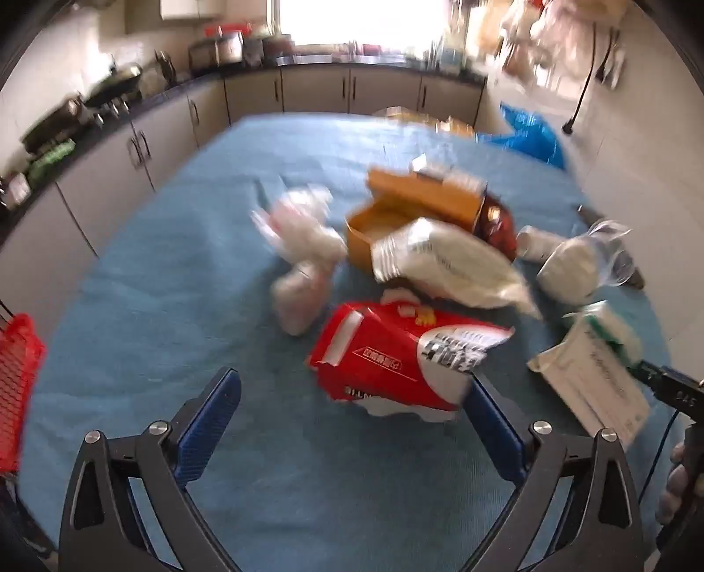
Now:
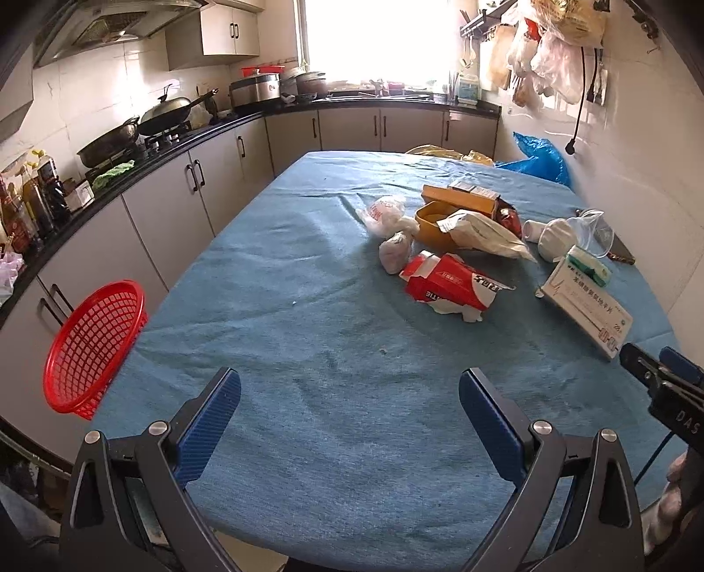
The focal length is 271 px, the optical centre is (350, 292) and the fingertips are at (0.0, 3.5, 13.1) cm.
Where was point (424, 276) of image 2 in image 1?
[335, 362]
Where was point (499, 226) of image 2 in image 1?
[484, 250]
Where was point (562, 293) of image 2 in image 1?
[569, 379]
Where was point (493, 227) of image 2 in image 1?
[474, 255]
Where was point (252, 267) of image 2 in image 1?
[122, 309]
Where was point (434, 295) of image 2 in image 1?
[358, 392]
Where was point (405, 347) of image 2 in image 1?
[296, 480]
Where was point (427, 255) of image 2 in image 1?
[348, 312]
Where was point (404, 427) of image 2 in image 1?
out of view
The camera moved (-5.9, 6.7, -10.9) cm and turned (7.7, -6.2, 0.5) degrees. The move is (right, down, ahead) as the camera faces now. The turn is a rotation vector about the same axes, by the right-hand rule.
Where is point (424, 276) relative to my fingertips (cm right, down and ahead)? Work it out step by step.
Match in image 1: (335, 362)
Lens distortion: small
With the camera's turn undone = (335, 362) rotated by (-7.7, 6.2, -0.5) degrees = (365, 403)
Shift in y = 403 - 276 = 127 px
Pixels from centre = 403 - 292 = 111 px
Depth = (focal length * move down - pixels from centre * move ahead) / shift = (271 * 6.7 - 111 * (-10.9)) / 127 = (1815.7 - (-1209.9)) / 127 = 3025.6 / 127 = 23.8 cm
Right of the camera ≈ 6.7 cm
Down from the camera ≈ -1.5 cm
From the fingertips = (right, down, depth) - fingertips = (6.7, -1.5, 23.8) - (0.0, 3.5, 13.1) = (6.7, -5.0, 10.7) cm
Between the fingers? no
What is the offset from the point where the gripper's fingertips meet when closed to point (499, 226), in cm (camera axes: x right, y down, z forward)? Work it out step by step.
Match in image 1: (484, 250)
Lens distortion: too large to triangulate
Depth ≈ 26.2 cm
Right of the camera ≈ 16.5 cm
Down from the camera ≈ -7.3 cm
From the fingertips = (right, down, depth) - fingertips = (16.5, -7.3, 26.2) - (0.0, 3.5, 13.1) = (16.5, -10.8, 13.1) cm
Between the fingers? no
